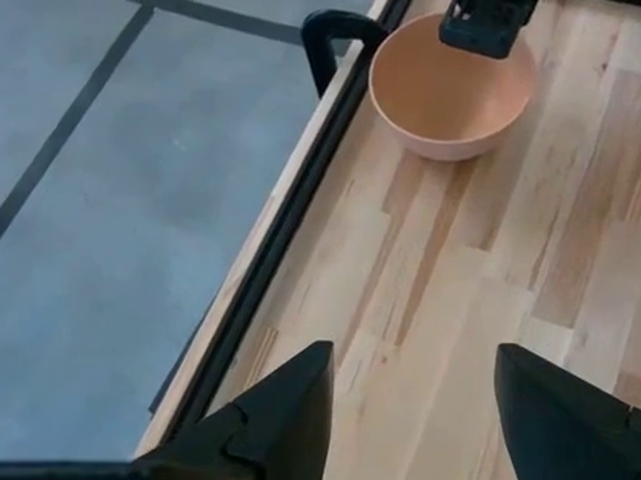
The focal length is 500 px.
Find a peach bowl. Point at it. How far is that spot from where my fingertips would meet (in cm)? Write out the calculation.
Where the fingertips would meet: pixel (424, 368), depth ~ 11.0 cm
Peach bowl: pixel (452, 94), depth ~ 50.8 cm
Ahead = object depth - fingertip depth = 50.8 - 11.0 = 39.8 cm
Right of the fingertips ~ 6.6 cm
Down from the fingertips ~ -21.0 cm
Distance = sqrt(ahead**2 + right**2 + down**2) = sqrt(39.8**2 + 6.6**2 + (-21.0)**2) = 45.5 cm
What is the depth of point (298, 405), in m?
0.07
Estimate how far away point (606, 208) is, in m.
0.47
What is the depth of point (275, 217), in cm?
48.7
